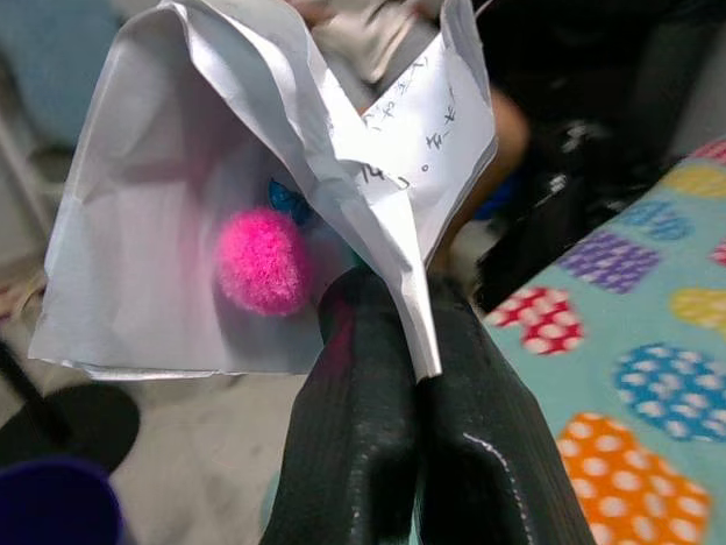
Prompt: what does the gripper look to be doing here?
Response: Gripping and handling a crumpled white paper.

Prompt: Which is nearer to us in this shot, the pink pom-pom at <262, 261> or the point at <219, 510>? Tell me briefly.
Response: I'd say the pink pom-pom at <262, 261>.

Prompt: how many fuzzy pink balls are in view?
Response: There is one fuzzy pink ball.

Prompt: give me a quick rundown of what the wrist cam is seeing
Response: Black gripper fingers are holding a crumpled piece of white paper with some handwriting on it, and a fuzzy pink ball and a small shiny blue item show against the paper. On the right is a teal surface with colorful polka-dot patches. The background is blurry, with a pale floor, a dark blue round container at lower left and part of a person near the top.

